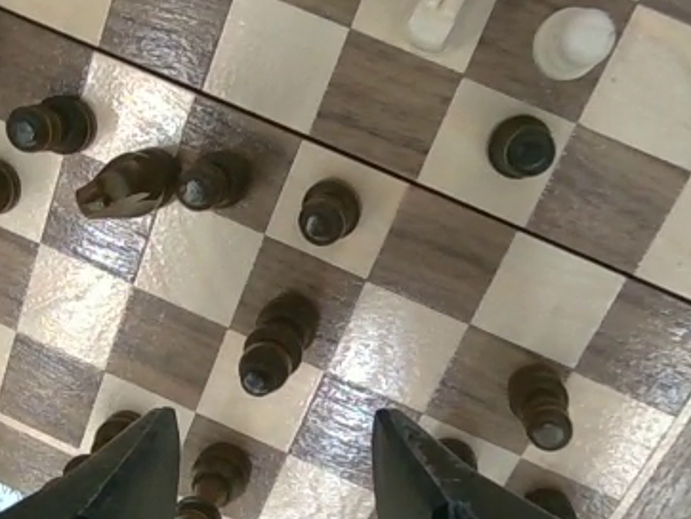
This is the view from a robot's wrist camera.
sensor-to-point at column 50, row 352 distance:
22.3 cm
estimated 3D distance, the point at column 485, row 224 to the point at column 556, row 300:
2.8 cm
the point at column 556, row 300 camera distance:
20.4 cm
